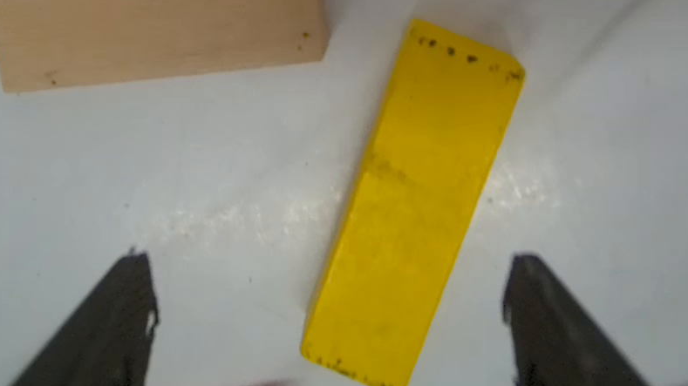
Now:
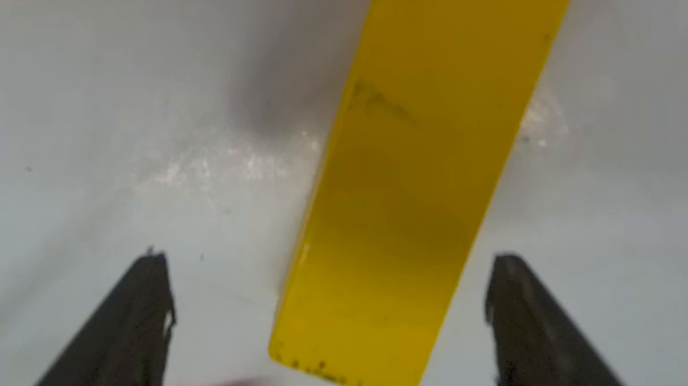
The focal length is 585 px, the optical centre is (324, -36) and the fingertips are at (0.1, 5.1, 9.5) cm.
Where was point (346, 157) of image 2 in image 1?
[361, 207]
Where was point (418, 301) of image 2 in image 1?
[410, 315]
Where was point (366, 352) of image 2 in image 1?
[372, 352]
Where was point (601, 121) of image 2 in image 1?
[544, 190]
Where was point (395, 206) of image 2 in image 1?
[394, 244]
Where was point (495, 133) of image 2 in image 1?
[466, 194]
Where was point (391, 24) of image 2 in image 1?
[396, 117]
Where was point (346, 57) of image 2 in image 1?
[365, 135]
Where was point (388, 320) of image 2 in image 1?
[388, 328]
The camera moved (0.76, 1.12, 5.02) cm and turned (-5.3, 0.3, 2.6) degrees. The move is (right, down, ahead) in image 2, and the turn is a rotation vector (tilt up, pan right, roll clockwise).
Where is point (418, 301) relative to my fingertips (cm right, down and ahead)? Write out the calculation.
Same point in image 1: (410, 315)
Lens distortion: small, but non-square pixels can throw off triangulation
Depth ~ 10.7 cm
Right of the camera ~ 1.7 cm
Down from the camera ~ 5.8 cm
From the fingertips = (right, down, depth) - fingertips = (1.7, 5.8, 10.7) - (0.1, 5.1, 9.5) = (1.6, 0.7, 1.2) cm
Between the fingers? maybe
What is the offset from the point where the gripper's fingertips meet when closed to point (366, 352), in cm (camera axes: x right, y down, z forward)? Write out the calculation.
Same point in image 1: (372, 352)
Lens distortion: small, but non-square pixels can throw off triangulation
Depth ~ 11.0 cm
Right of the camera ~ 0.8 cm
Down from the camera ~ 6.8 cm
From the fingertips = (right, down, depth) - fingertips = (0.8, 6.8, 11.0) - (0.1, 5.1, 9.5) = (0.7, 1.7, 1.5) cm
Between the fingers? no
